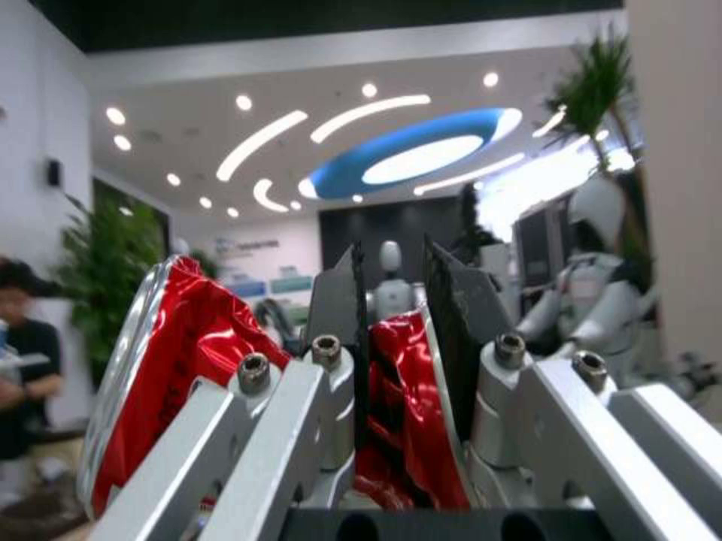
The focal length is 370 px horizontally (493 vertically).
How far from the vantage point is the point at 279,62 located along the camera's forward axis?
12.100 ft

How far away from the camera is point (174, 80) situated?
3610 millimetres

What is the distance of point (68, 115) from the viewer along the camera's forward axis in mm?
3105

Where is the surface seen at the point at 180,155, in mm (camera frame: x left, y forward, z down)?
(2306, 4646, -1100)

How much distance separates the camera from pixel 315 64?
3693mm

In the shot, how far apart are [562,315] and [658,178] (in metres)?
1.050

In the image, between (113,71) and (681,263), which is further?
(113,71)

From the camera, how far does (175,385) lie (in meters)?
0.111

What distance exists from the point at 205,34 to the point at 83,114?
1.231 m

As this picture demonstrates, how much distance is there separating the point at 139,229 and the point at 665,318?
12.514 feet

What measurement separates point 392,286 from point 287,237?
12.098ft

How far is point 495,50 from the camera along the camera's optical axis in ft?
12.719

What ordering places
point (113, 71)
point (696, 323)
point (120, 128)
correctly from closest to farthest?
point (696, 323) < point (113, 71) < point (120, 128)

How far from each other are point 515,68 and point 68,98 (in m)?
4.425

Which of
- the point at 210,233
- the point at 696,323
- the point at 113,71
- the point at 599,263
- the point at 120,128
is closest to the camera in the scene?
the point at 599,263

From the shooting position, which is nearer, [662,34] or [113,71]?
[662,34]

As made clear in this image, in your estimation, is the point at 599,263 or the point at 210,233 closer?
the point at 599,263

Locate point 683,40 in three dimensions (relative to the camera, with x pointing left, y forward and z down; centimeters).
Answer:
(-151.9, 173.5, -81.5)

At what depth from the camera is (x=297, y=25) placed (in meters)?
3.674

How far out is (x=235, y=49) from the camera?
3683 millimetres

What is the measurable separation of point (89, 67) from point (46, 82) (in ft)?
2.388

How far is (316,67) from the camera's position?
3701 millimetres

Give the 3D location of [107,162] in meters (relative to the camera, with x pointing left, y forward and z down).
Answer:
(3.186, 4.563, -1.013)
